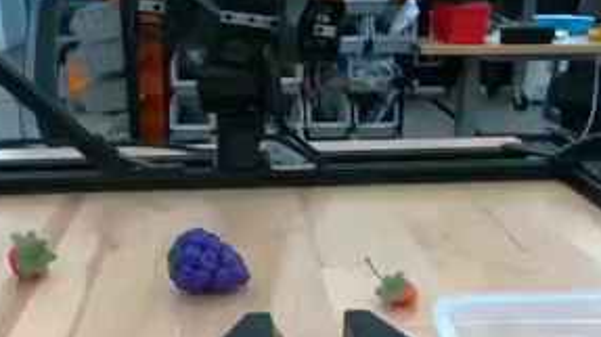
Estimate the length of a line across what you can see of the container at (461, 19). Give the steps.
Physical size: about 19.8 cm
Edges: (432, 23), (488, 23)
Size in pixels = 488 - 432 = 56 px
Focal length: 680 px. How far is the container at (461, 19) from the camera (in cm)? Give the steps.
Depth = focal length * physical size / size in pixels = 680 * 19.8 / 56 = 240.4 cm
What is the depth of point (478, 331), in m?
0.405
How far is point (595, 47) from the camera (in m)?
2.358
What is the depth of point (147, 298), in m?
0.532
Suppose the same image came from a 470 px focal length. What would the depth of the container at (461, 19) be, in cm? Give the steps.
Depth = focal length * physical size / size in pixels = 470 * 19.8 / 56 = 166.2 cm
